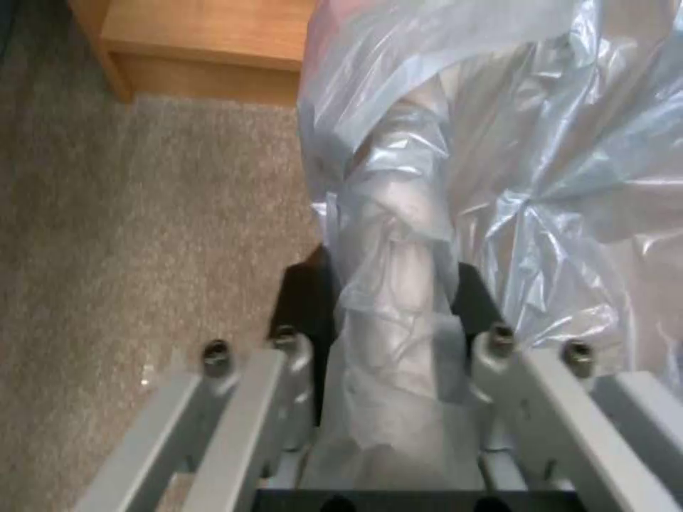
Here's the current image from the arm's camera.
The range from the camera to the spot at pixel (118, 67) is 14.2 inches.
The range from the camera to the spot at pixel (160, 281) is 13.4 inches.
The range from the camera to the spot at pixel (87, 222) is 13.7 inches.
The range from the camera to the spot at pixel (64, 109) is 14.9 inches.
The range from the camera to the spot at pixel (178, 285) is 13.4 inches.
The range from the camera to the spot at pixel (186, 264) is 13.7 inches.
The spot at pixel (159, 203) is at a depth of 14.2 inches.
